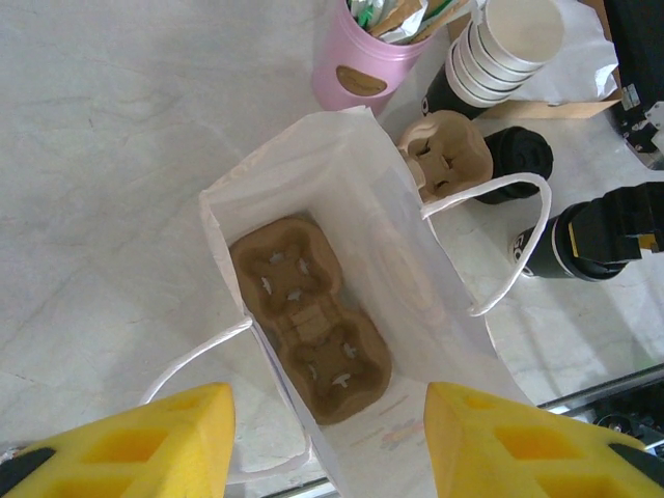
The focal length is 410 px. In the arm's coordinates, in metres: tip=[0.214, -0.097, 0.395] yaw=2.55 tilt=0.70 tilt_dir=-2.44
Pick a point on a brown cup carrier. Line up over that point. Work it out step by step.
Brown cup carrier: pixel (333, 353)
Spot straight below the gripper: (251, 352)
Error right in the picture ≈ 0.089 m
Error up in the picture ≈ -0.002 m
Picture right, in the arm's axes = (cos(yaw), sin(yaw)) = (cos(2.55), sin(2.55)) = (-0.830, 0.558)
Picture up, in the arm's axes = (-sin(yaw), cos(yaw)) = (-0.558, -0.830)
Move = error right × picture right + error up × picture up = 0.089 × (-0.830, 0.558) + (-0.002) × (-0.558, -0.830) = (-0.073, 0.051) m
Goal = tip + move = (0.214, -0.097) + (-0.073, 0.051) = (0.141, -0.046) m
Distance to move = √((-0.073)² + 0.051²) = 0.089 m
Lined up already (within 0.02 m)? 0.089 ≥ 0.02, so no
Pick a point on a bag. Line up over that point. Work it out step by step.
Bag: pixel (335, 170)
Spot straight below the gripper: (251, 352)
Error right in the picture ≈ 0.052 m
Error up in the picture ≈ 0.142 m
Picture right, in the arm's axes = (cos(yaw), sin(yaw)) = (cos(2.55), sin(2.55)) = (-0.830, 0.558)
Picture up, in the arm's axes = (-sin(yaw), cos(yaw)) = (-0.558, -0.830)
Move = error right × picture right + error up × picture up = 0.052 × (-0.830, 0.558) + 0.142 × (-0.558, -0.830) = (-0.122, -0.089) m
Goal = tip + move = (0.214, -0.097) + (-0.122, -0.089) = (0.092, -0.186) m
Distance to move = √((-0.122)² + (-0.089)²) = 0.151 m
Lined up already (within 0.02 m)? 0.151 ≥ 0.02, so no
